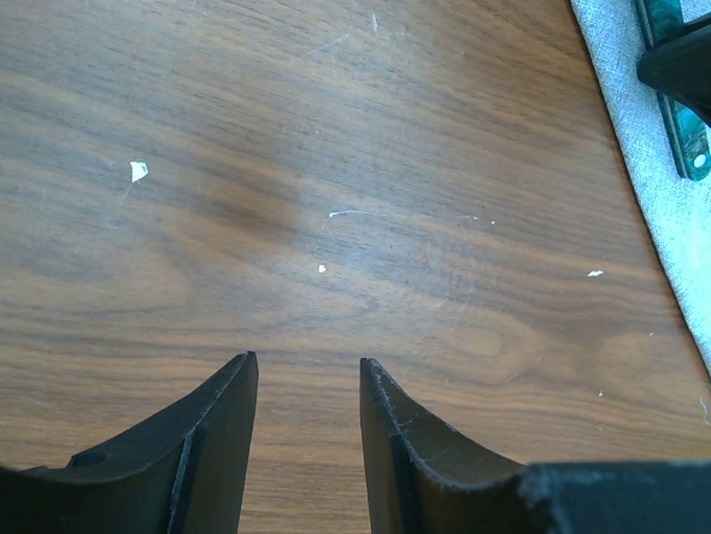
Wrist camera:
Q: Advance the TCP 200 mm along its approach direction: would it remain short of the napkin near (663, 200)? Return a boolean.
A: False
Q: side-to-side offset of the napkin near (663, 200) from fingertips
(in mm)
A: Right by 179 mm.
